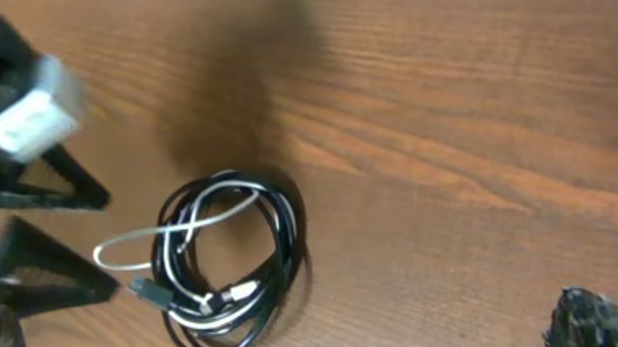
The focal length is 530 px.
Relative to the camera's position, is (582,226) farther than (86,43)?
No

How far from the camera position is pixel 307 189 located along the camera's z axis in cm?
37.8

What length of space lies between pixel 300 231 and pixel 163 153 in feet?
0.51

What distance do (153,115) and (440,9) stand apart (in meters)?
0.26

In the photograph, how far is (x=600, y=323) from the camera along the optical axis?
3.35 inches

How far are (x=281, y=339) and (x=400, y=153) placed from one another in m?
0.15

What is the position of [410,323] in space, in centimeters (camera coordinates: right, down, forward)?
(5.9, 8.8, 31.9)

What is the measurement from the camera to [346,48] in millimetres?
400

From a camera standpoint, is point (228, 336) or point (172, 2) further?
point (172, 2)

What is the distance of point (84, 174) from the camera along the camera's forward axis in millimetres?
347

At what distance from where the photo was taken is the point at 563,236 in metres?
0.30

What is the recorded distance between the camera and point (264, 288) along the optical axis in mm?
352

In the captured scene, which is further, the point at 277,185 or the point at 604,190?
the point at 277,185

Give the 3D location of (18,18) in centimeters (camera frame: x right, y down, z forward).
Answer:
(-36.2, -19.3, 63.2)

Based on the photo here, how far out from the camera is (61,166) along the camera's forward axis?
1.088 ft

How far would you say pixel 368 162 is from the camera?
14.30 inches

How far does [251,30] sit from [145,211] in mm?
178

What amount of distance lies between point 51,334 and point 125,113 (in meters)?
0.20

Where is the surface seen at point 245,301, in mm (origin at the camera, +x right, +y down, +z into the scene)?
(-43, 85, 353)

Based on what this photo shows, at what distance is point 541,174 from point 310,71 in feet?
0.59

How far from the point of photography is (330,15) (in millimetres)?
417

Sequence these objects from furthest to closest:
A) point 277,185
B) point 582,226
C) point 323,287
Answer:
point 277,185, point 323,287, point 582,226

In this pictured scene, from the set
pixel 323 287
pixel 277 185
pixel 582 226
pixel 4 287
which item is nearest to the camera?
pixel 4 287
